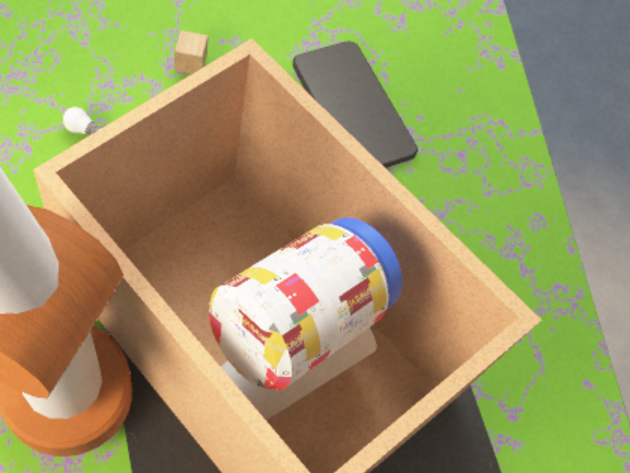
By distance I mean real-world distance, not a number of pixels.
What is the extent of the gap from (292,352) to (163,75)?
0.427m

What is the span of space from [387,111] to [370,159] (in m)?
0.248

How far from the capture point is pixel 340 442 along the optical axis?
0.641 m

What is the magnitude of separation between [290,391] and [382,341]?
0.137 m

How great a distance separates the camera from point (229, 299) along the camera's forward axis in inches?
19.21

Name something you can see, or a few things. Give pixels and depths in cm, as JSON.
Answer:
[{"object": "bulb", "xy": [80, 122], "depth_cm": 73.7}, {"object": "block", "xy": [190, 51], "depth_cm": 78.8}, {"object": "jar", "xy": [304, 302], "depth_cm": 48.8}, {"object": "phone", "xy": [355, 99], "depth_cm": 81.6}]

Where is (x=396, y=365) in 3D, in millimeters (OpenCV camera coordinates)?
(70, 113, 683)

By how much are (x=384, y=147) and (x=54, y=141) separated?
32.3 cm

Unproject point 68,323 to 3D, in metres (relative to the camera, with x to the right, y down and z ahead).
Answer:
(-0.144, 0.050, 0.440)

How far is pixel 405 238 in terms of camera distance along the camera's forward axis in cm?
58.5

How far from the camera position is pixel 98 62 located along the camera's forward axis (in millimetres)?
800

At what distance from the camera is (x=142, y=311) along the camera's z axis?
51.4cm

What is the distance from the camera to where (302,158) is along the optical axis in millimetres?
635

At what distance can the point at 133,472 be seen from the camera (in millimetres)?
602

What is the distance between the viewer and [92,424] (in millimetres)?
581
